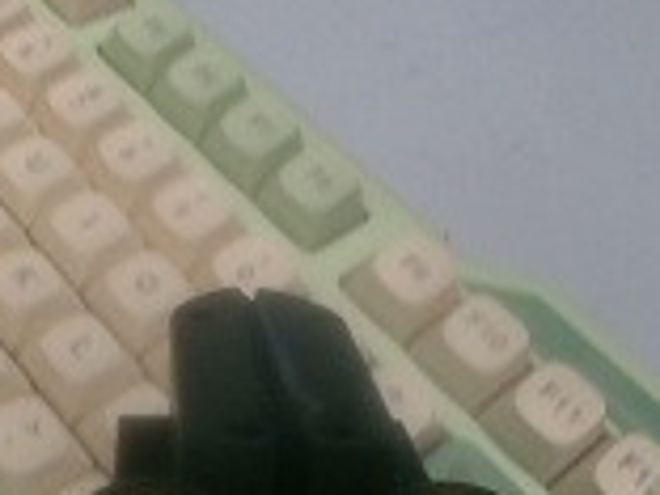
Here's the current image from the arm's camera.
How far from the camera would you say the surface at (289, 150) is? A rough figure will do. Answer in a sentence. Along the camera's viewing axis, the surface at (289, 150) is 21cm out.
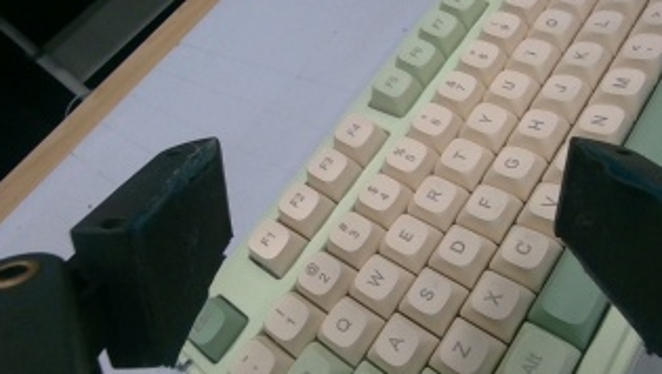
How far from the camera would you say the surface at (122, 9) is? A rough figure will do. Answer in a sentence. Along the camera's viewing axis, the surface at (122, 9) is 152cm out.
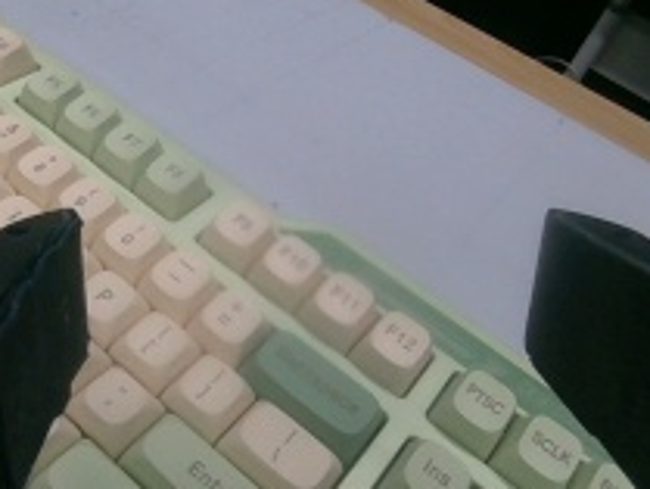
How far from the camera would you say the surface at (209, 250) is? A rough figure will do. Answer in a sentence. Along the camera's viewing axis, the surface at (209, 250) is 20cm out.
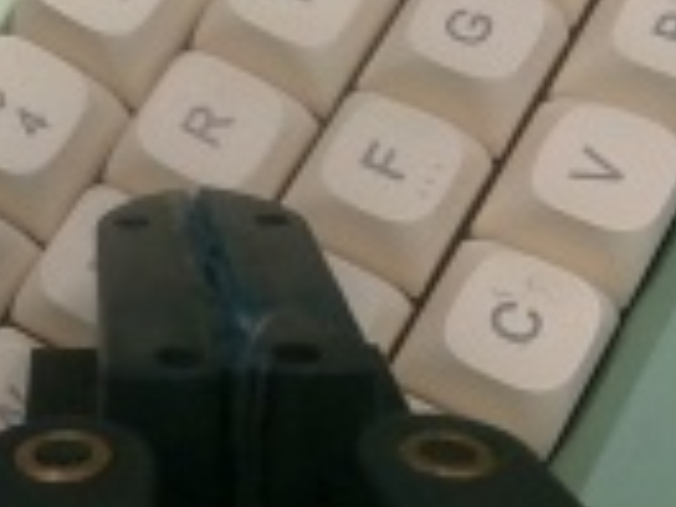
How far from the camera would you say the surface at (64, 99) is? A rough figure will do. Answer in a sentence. Along the camera's viewing axis, the surface at (64, 99) is 12cm out.
